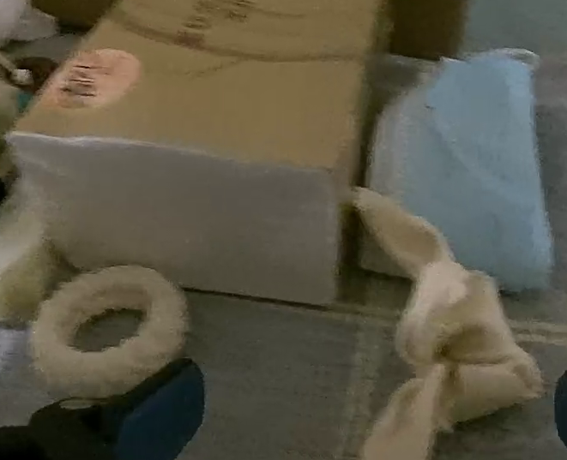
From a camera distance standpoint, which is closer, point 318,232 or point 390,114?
point 318,232

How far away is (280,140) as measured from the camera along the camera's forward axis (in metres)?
0.160

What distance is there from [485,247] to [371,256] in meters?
0.035

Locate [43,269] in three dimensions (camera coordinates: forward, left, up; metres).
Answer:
(0.196, 0.078, -0.013)

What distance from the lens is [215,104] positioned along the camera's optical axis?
0.557 feet

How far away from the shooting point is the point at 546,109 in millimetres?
243

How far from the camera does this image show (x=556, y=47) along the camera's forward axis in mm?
279

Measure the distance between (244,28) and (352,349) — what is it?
103 millimetres

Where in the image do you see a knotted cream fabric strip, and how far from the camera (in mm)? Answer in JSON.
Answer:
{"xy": [446, 367], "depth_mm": 156}

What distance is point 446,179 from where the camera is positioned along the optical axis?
192 mm

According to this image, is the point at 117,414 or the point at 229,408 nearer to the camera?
the point at 117,414

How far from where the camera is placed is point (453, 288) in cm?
15.5

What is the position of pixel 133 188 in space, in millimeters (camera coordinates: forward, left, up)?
(173, 41, 11)

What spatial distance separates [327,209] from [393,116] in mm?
61

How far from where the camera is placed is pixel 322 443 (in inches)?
6.53

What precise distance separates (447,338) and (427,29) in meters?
0.162

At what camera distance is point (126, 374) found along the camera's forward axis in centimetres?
17.2

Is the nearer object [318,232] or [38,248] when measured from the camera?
[318,232]
